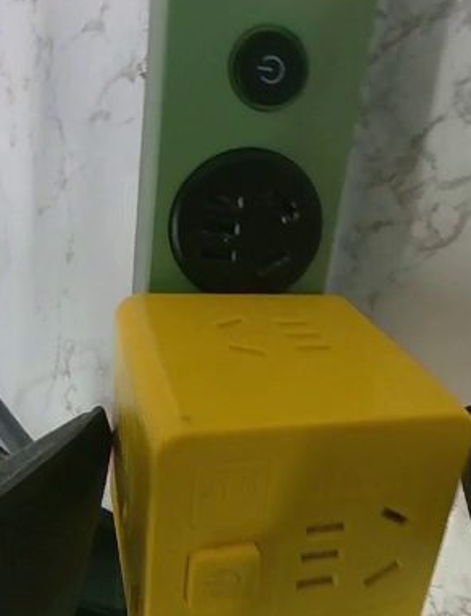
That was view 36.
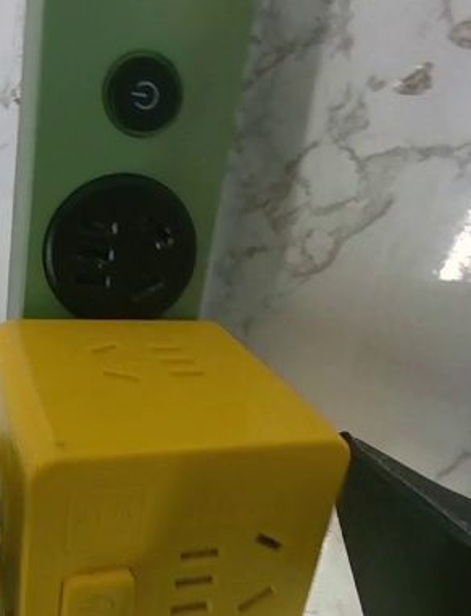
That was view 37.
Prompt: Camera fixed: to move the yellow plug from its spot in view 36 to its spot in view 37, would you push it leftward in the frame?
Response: yes

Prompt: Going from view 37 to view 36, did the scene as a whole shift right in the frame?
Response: yes

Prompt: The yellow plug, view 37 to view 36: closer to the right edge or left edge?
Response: right edge

